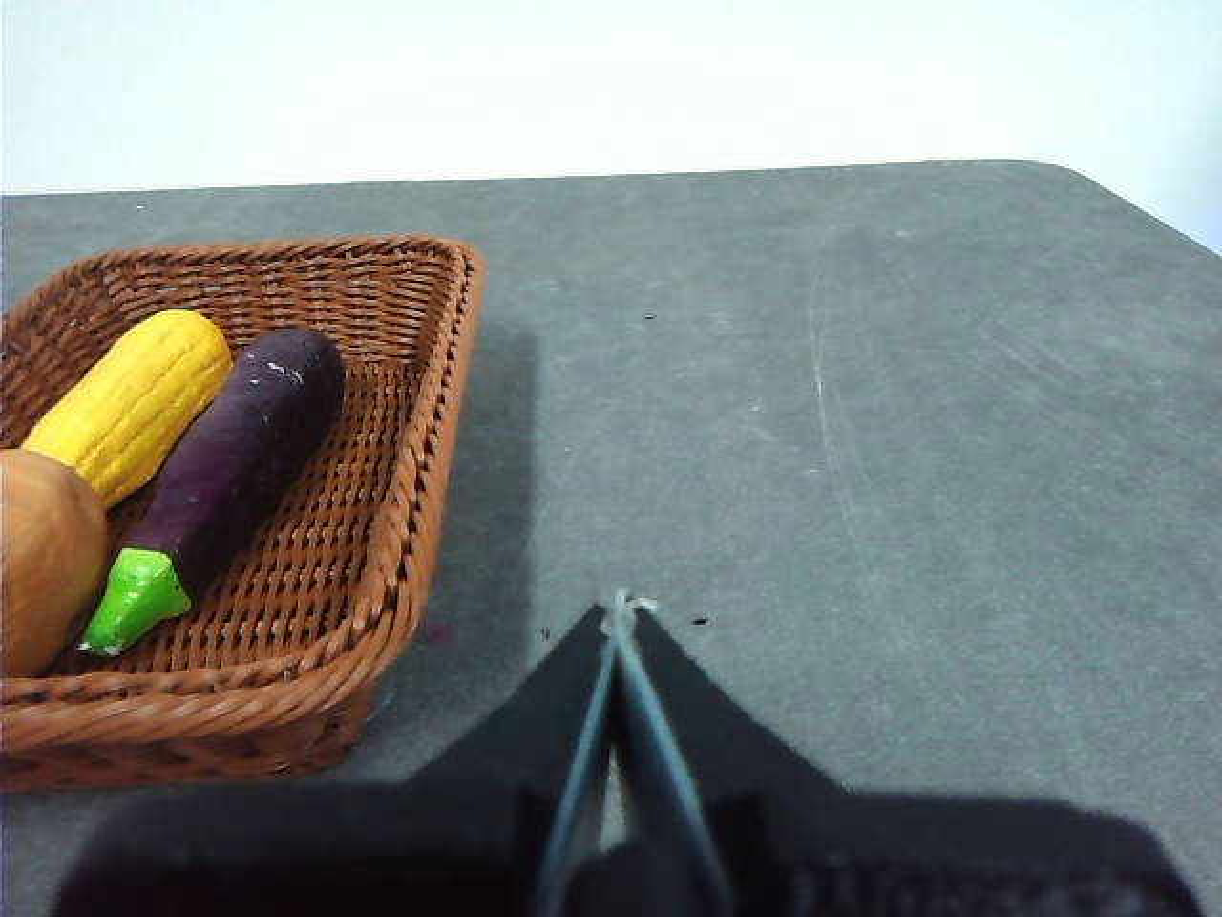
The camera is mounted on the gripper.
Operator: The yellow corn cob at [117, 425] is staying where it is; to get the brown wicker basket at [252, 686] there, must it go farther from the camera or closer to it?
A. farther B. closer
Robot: A
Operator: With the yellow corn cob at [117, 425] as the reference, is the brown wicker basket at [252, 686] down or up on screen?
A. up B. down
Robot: B
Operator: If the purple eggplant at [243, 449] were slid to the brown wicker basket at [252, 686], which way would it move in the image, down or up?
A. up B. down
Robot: B
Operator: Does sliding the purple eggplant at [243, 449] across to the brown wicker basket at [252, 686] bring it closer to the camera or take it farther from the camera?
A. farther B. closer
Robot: B
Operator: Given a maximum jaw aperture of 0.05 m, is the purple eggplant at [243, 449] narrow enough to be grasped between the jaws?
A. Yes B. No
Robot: A
